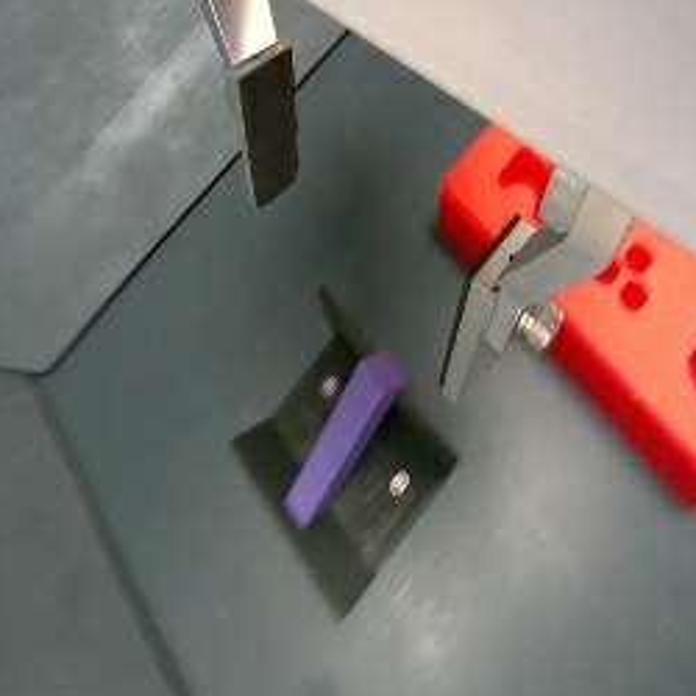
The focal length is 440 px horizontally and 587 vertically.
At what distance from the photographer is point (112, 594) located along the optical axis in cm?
32.0

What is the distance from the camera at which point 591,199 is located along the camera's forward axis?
3.47 inches

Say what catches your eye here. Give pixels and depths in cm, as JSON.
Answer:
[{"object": "fixture", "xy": [346, 496], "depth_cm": 31.9}]

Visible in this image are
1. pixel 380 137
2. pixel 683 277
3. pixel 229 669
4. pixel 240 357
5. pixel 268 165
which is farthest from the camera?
pixel 380 137

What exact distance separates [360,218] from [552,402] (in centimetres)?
18.8

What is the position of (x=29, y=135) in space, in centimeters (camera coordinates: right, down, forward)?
(-26.1, -13.1, 34.6)

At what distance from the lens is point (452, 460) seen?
9.89 inches

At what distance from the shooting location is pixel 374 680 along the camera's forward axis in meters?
0.30

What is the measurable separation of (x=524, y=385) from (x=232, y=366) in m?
0.23

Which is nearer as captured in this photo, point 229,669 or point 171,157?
point 229,669

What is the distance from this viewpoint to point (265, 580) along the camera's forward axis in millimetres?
321

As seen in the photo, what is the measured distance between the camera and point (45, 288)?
1.214 ft

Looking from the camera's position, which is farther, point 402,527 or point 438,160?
point 438,160

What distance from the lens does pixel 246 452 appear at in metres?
0.31

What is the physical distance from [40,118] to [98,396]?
17.9 centimetres

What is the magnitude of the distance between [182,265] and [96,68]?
13.7 centimetres

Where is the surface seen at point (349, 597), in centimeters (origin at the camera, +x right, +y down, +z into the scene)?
(0.1, 12.3, 28.5)

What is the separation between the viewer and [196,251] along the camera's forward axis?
394 millimetres
